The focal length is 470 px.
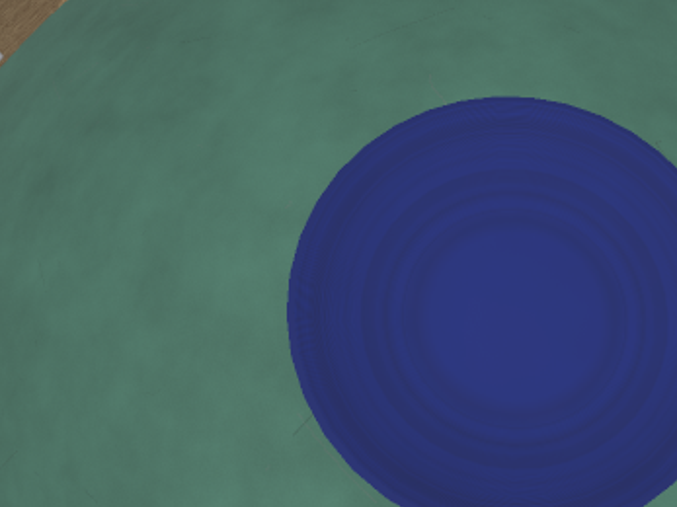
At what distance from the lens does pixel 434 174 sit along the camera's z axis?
0.202m

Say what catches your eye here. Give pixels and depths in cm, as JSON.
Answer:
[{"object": "bowl", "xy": [514, 318], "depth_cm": 18.3}]

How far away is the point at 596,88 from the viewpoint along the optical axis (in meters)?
0.223

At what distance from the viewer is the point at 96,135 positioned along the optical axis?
302mm

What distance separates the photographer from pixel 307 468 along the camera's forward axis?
18.5 centimetres

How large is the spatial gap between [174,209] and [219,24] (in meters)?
0.153

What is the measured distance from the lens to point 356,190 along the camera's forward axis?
0.193 meters

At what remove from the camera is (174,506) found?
0.194 metres

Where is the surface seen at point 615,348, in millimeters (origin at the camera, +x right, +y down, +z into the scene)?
(115, 38, 167)

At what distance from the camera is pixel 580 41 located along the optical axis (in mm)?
239

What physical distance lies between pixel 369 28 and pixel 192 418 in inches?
9.54

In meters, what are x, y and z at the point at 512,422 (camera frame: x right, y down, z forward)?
(0.068, 0.067, 0.167)

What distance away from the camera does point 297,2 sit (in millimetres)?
303
